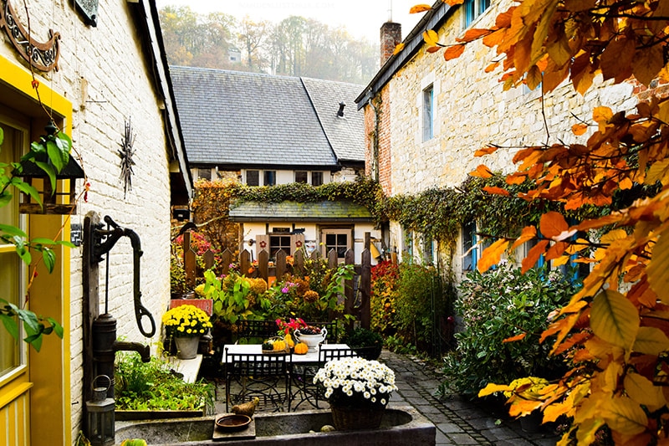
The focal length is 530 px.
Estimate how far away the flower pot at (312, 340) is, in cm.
589.1
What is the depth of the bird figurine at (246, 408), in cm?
378.5
